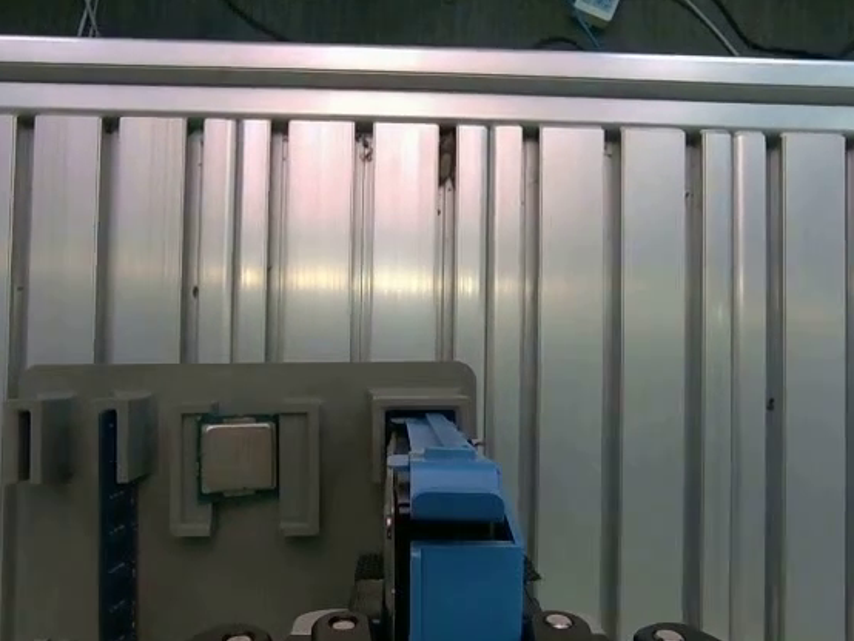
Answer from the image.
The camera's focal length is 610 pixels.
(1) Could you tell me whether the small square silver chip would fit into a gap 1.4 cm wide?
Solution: nope
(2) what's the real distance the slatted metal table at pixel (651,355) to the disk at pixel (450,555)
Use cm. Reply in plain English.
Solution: Measured in 3D, the distance from the slatted metal table to the disk is 21.2 cm.
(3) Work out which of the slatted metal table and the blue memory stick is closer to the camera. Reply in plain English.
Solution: Between the blue memory stick and the slatted metal table, the nearer to the camera turns out to be the blue memory stick.
